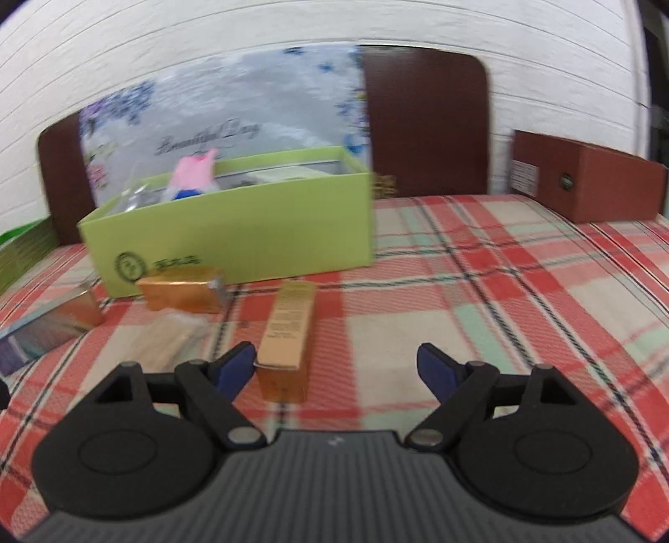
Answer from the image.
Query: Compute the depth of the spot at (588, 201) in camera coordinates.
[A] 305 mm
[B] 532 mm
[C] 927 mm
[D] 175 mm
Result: [A]
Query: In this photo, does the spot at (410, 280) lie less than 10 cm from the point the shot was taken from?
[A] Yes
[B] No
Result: [B]
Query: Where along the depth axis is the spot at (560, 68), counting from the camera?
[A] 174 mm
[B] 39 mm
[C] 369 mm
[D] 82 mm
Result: [C]
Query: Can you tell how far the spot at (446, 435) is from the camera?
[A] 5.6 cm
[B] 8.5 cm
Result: [A]
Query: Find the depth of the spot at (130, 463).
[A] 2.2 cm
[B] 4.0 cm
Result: [B]
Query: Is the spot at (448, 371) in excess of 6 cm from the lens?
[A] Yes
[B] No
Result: [A]
